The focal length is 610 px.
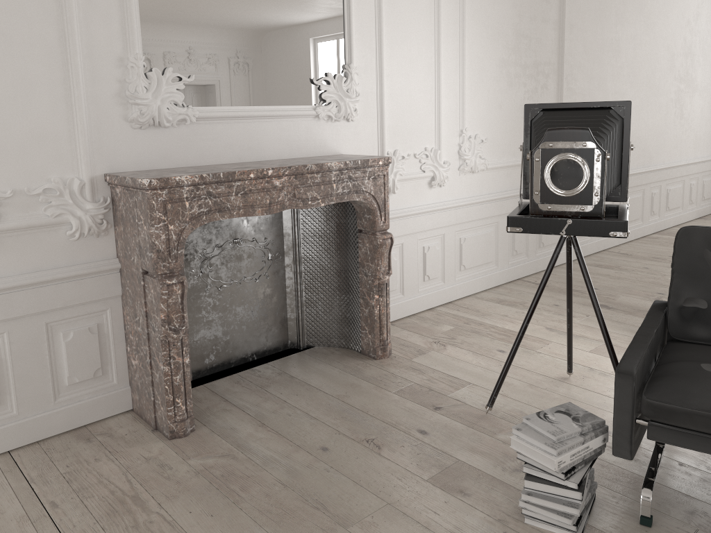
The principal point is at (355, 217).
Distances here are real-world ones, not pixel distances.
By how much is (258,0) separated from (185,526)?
2.66 metres

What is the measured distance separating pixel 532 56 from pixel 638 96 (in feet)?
6.97

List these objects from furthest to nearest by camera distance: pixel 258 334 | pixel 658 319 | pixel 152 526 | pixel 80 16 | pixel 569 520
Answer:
pixel 258 334 → pixel 80 16 → pixel 658 319 → pixel 152 526 → pixel 569 520

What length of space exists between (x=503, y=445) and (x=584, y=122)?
155cm

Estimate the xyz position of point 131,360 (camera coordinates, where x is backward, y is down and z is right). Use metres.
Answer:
(-3.12, 0.73, -1.14)

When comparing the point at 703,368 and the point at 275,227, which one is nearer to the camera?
the point at 703,368

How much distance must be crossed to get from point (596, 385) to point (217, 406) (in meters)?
2.04

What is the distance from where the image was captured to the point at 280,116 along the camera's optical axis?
11.9 feet

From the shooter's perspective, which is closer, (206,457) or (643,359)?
(643,359)

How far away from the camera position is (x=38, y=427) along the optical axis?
9.51 feet

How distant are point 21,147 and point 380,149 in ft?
7.30

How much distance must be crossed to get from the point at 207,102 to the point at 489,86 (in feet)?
8.29

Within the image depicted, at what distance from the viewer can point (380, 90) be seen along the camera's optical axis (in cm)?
415

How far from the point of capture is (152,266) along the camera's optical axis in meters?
2.76

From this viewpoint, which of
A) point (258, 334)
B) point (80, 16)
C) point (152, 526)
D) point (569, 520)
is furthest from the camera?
point (258, 334)

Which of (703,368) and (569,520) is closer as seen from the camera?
(569,520)

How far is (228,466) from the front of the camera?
267 cm

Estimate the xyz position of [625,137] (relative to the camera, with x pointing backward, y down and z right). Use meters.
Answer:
(-2.98, -0.39, 1.31)

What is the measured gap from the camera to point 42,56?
2.77 meters

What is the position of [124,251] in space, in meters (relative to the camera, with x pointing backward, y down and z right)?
(-3.00, 0.17, -1.13)

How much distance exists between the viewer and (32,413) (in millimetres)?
2889

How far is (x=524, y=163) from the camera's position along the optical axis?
3.19 m

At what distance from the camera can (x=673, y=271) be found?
2.72 metres
